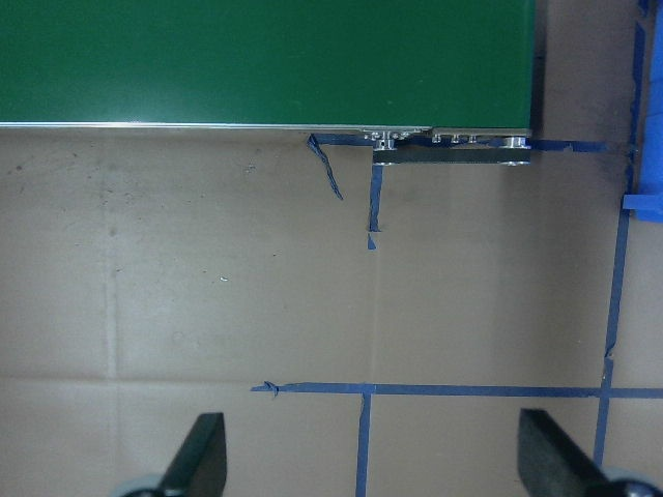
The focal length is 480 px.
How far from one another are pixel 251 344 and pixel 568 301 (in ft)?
1.025

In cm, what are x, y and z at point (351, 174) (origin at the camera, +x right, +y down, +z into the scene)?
(1.7, -7.0, 45.2)

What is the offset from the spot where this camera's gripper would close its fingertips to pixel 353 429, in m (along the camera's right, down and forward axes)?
(0.008, 0.123, 0.322)

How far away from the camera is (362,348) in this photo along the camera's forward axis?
472 mm

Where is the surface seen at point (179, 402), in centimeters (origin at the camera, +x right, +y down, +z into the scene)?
(-15.2, 15.2, 47.5)

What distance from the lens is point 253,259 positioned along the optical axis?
18.11 inches

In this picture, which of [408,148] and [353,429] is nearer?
[408,148]

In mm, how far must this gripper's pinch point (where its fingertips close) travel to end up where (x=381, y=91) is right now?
282

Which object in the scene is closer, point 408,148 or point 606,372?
point 408,148

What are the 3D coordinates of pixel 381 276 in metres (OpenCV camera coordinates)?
(0.046, 0.027, 0.464)

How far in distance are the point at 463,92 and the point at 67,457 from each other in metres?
0.505

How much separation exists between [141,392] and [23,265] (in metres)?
0.165

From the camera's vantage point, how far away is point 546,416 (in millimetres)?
137

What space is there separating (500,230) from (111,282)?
0.375m

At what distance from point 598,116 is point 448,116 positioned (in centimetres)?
17.6

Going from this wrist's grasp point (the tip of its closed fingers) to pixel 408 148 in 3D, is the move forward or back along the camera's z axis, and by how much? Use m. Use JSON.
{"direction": "forward", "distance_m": 0.240}

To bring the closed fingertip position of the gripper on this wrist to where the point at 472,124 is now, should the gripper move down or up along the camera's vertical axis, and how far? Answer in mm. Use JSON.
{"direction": "up", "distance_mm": 154}

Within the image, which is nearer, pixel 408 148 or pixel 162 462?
pixel 408 148

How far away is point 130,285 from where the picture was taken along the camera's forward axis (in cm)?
46.0

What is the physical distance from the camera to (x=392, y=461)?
0.487 metres

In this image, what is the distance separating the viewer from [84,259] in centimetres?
45.6

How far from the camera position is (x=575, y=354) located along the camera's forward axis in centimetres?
47.7

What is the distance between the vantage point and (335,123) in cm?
37.6

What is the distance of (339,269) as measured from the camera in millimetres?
463

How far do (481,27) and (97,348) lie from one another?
1.462 ft
